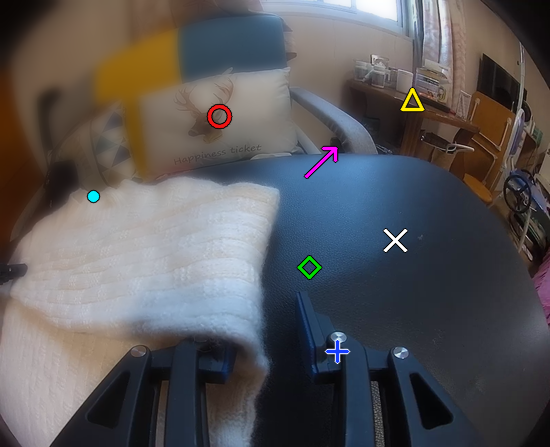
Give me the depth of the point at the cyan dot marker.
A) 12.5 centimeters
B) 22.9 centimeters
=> B
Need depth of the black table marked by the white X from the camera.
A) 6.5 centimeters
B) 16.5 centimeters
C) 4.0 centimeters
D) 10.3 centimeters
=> B
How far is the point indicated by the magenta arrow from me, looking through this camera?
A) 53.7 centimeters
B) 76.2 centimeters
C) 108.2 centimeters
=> C
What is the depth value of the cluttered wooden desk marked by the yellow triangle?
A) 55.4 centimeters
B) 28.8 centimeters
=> A
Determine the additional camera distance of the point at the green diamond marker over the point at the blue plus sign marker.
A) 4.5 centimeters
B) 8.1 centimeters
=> B
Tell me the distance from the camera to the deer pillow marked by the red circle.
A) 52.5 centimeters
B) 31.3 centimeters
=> A
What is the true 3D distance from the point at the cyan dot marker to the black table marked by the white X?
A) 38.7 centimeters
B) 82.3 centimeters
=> A
